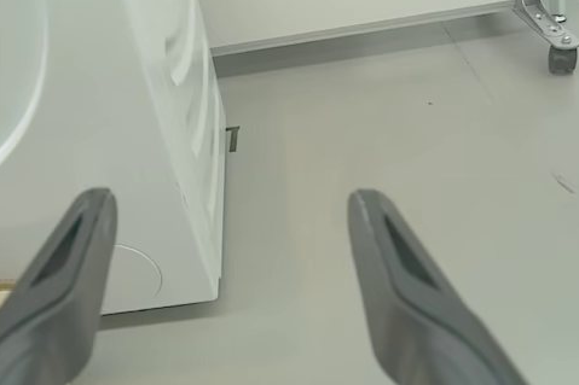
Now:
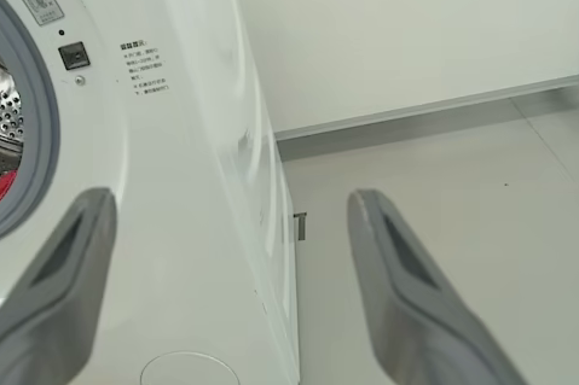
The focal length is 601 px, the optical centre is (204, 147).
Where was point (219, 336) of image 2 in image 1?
[141, 229]
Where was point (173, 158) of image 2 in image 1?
[94, 46]
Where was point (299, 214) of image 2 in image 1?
[231, 127]
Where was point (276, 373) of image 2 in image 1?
[198, 269]
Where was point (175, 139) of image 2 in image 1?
[97, 26]
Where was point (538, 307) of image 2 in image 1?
[447, 213]
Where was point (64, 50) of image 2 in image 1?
out of view
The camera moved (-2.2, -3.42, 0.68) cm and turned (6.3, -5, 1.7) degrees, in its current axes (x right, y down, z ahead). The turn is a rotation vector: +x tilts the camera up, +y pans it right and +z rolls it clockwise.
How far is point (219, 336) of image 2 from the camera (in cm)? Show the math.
Same point in image 1: (141, 229)
Lens distortion: small
With the camera's turn undone = (141, 229) rotated by (-6.3, 5, -1.7) degrees = (196, 298)
Parallax in y = 298 − 336 = -38 px
Pixels from centre = 298 − 147 = 151 px
Depth = (focal length × move down − pixels from centre × move ahead) ÷ parallax = (601 × (-3.42) − 151 × 0.68) ÷ (-38) = (-2055.42 − 102.68) ÷ (-38) = -2158.1 ÷ (-38) = 56.8 cm
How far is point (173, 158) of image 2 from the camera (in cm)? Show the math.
Same point in image 1: (94, 46)
Lens distortion: small
With the camera's turn undone = (94, 46) rotated by (-6.3, 5, -1.7) degrees = (147, 116)
Parallax in y = 116 − 158 = -42 px
Pixels from centre = 116 − 147 = -31 px
Depth = (focal length × move down − pixels from centre × move ahead) ÷ parallax = (601 × (-3.42) − (-31) × 0.68) ÷ (-42) = (-2055.42 − (-21.08)) ÷ (-42) = -2034.34 ÷ (-42) = 48.4 cm
